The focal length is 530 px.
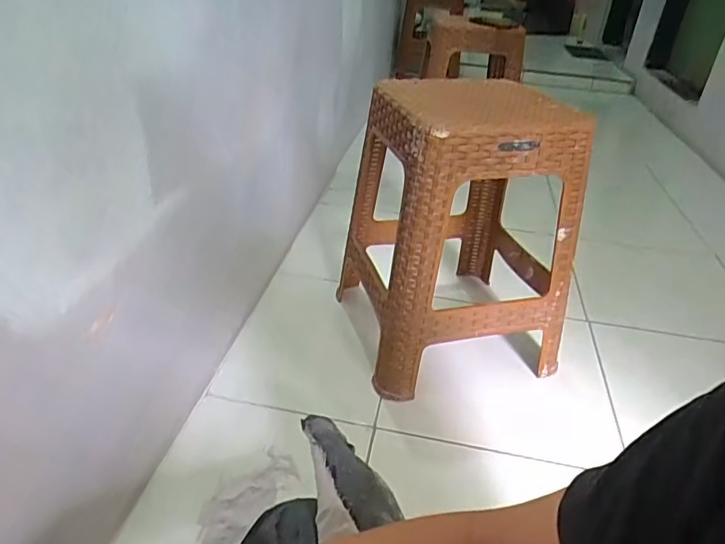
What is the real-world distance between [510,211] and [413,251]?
2.101 ft

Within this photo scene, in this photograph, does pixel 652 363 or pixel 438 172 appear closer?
pixel 438 172

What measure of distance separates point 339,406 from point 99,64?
0.61m

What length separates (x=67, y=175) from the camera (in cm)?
51.5

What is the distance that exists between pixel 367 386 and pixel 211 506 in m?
0.33

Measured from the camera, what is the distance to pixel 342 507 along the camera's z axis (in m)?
0.51

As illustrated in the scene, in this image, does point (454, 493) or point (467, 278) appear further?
point (467, 278)

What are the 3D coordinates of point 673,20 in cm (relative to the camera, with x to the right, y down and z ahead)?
(140.7, -113.6, 238.0)

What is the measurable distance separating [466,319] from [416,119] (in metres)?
0.34

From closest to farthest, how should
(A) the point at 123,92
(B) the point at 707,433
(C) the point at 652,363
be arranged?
(B) the point at 707,433 < (A) the point at 123,92 < (C) the point at 652,363

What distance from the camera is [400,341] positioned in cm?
85.7

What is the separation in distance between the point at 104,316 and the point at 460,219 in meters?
0.78

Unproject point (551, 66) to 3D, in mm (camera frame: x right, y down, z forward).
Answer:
(886, -965, 2467)

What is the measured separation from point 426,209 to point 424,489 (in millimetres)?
429

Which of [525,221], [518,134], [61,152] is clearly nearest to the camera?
[61,152]

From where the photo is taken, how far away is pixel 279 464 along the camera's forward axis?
2.582ft

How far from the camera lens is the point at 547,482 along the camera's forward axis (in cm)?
81.8

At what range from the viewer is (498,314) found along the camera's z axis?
0.88m

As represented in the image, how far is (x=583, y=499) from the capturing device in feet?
1.16

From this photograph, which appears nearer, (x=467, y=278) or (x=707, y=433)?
(x=707, y=433)

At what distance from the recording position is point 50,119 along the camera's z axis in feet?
1.58

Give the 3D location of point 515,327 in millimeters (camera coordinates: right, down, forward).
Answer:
(265, 97, 910)

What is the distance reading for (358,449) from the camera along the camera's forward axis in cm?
85.2
